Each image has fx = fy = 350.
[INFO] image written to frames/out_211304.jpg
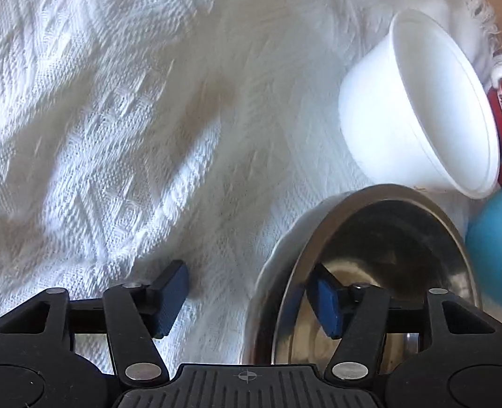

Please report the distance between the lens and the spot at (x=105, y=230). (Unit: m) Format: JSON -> {"value_m": 0.136}
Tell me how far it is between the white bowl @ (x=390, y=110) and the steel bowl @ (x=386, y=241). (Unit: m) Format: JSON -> {"value_m": 0.078}
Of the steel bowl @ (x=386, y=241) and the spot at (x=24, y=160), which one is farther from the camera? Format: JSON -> {"value": "steel bowl @ (x=386, y=241)"}
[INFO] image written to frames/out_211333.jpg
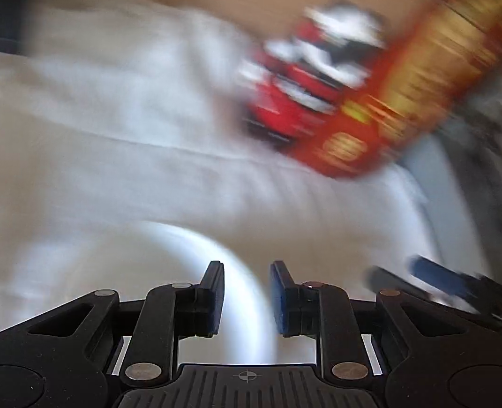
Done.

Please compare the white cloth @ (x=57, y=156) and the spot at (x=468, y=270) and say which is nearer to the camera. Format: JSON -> {"value": "white cloth @ (x=57, y=156)"}
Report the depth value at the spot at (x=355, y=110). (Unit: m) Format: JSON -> {"value_m": 0.433}
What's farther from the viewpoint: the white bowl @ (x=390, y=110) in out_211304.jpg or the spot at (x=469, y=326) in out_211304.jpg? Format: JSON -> {"value": "white bowl @ (x=390, y=110) in out_211304.jpg"}
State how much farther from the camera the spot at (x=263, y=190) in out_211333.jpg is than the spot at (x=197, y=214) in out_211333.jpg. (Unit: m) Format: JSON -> {"value_m": 0.064}
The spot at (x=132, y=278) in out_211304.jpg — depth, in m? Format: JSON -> {"value_m": 0.139}
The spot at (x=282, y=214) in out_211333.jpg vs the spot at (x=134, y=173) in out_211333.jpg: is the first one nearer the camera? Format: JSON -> {"value": false}
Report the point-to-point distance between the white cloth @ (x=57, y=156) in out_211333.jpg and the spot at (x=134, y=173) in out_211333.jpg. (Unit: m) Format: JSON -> {"value_m": 0.089}
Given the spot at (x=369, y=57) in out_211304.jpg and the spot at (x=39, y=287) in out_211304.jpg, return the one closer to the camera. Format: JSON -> {"value": "spot at (x=39, y=287) in out_211304.jpg"}
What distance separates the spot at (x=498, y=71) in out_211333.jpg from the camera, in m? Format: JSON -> {"value_m": 0.445}
